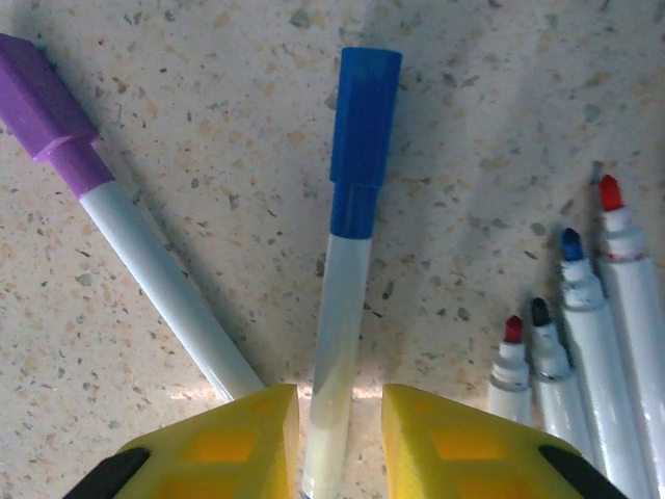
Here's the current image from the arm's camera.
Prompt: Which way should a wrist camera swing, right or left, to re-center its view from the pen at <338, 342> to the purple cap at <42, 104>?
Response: left

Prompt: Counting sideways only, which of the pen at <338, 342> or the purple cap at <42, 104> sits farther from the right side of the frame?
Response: the purple cap

